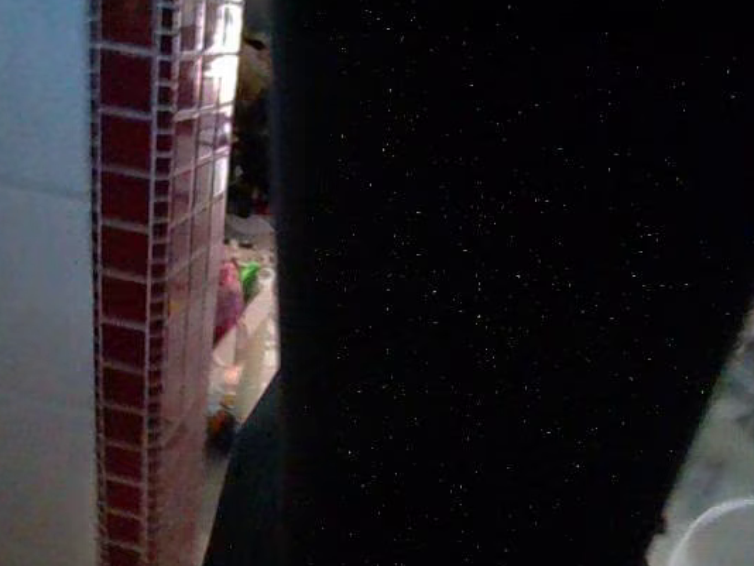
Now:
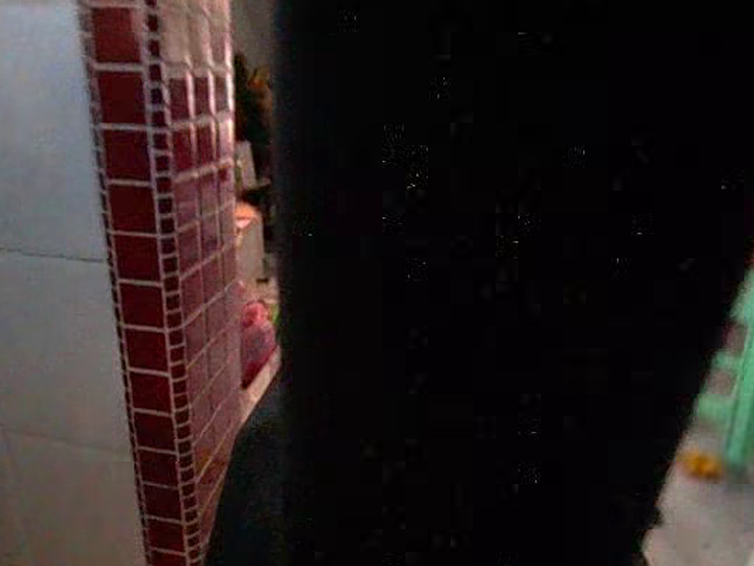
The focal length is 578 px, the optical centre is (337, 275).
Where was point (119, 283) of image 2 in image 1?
[101, 224]
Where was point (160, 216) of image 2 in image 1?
[156, 155]
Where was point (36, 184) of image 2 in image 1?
[16, 104]
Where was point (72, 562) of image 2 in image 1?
[16, 520]
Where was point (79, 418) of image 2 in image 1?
[40, 368]
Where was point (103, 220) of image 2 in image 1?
[91, 153]
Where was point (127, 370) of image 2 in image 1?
[100, 320]
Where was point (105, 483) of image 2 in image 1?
[62, 439]
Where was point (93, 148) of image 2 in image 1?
[88, 70]
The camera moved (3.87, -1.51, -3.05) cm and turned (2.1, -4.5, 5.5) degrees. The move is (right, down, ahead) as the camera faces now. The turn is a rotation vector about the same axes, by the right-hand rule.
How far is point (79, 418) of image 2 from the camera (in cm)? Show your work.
In image 1: (40, 368)
Lens distortion: small
Corrected for the turn = (40, 368) rotated by (-2.1, 4.5, -5.5) degrees = (104, 411)
Shift in x = 104 - 79 = 25 px
Pixels from centre = 104 - 337 = -233 px
Depth = (focal length * move right - pixels from centre * move ahead) / shift = (578 * 3.87 - (-233) * (-3.05)) / 25 = (2236.86 - 710.65) / 25 = 1526.21 / 25 = 61.0 cm
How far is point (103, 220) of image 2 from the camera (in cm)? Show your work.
In image 1: (91, 153)
Lens distortion: small
Corrected for the turn = (91, 153) rotated by (-2.1, 4.5, -5.5) degrees = (135, 199)
Shift in x = 135 - 103 = 32 px
Pixels from centre = 135 - 337 = -202 px
Depth = (focal length * move right - pixels from centre * move ahead) / shift = (578 * 3.87 - (-202) * (-3.05)) / 32 = (2236.86 - 616.1) / 32 = 1620.76 / 32 = 50.6 cm
